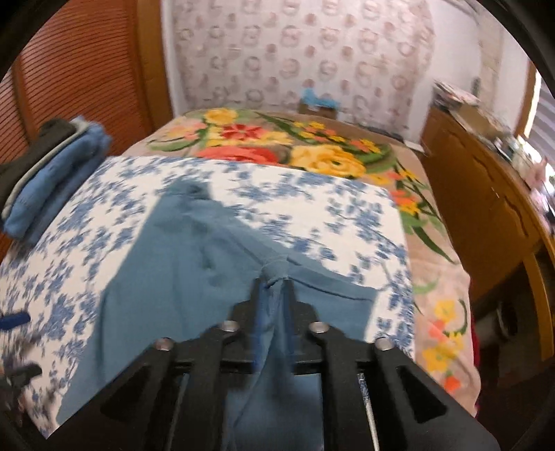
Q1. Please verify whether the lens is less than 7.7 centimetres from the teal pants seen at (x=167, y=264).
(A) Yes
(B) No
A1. (B)

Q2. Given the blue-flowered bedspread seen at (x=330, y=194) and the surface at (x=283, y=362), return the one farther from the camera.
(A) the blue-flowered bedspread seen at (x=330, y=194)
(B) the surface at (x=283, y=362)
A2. (A)

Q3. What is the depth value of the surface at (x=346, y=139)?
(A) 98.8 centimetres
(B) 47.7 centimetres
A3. (A)

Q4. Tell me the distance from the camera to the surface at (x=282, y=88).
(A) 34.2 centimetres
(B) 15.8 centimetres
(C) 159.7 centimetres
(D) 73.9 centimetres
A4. (C)

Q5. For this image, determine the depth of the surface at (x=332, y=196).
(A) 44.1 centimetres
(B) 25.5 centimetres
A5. (B)

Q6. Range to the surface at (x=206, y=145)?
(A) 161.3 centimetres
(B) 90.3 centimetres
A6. (B)

